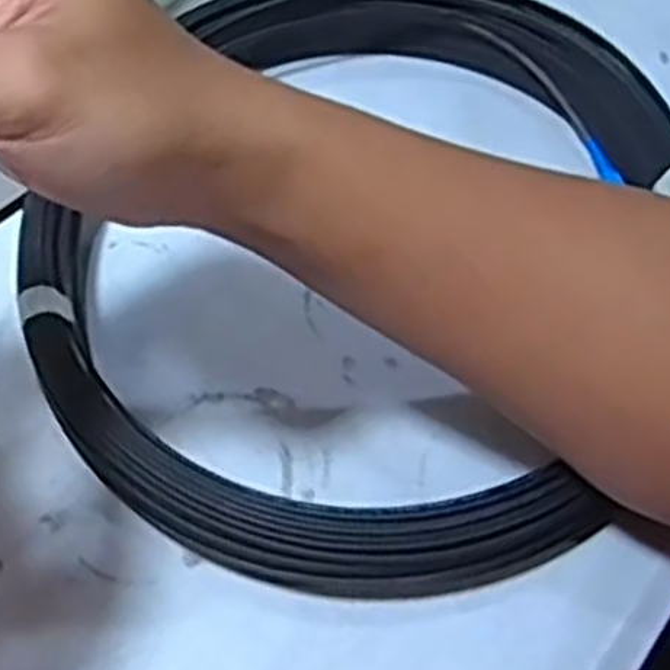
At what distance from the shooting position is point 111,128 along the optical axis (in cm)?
27.0

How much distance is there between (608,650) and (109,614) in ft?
0.604

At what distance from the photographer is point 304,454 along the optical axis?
1.484 feet

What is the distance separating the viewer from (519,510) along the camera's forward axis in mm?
397

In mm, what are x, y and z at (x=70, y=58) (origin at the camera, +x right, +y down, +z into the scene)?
(-63, -66, 264)

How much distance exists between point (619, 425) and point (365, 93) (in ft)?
0.812

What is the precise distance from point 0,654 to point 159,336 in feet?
0.455

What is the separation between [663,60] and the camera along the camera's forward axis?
538mm

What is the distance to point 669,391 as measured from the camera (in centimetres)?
34.0

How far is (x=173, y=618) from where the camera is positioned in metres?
0.423

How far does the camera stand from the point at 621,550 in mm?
427

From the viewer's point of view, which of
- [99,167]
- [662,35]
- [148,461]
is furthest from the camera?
[662,35]

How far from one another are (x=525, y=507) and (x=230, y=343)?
0.478 ft

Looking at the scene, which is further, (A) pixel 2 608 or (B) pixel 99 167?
(A) pixel 2 608

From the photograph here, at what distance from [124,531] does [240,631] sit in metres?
0.060

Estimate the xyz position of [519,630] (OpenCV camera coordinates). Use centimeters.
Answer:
(6.7, 10.7, 41.4)

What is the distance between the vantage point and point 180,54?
291mm

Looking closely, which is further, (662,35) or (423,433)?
(662,35)

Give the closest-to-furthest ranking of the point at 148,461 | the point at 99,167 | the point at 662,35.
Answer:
the point at 99,167 < the point at 148,461 < the point at 662,35

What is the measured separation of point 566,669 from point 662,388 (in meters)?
0.125

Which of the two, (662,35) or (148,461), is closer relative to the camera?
(148,461)

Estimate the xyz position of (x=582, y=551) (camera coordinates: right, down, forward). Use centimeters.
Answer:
(9.3, 8.1, 42.8)

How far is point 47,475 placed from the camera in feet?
1.472
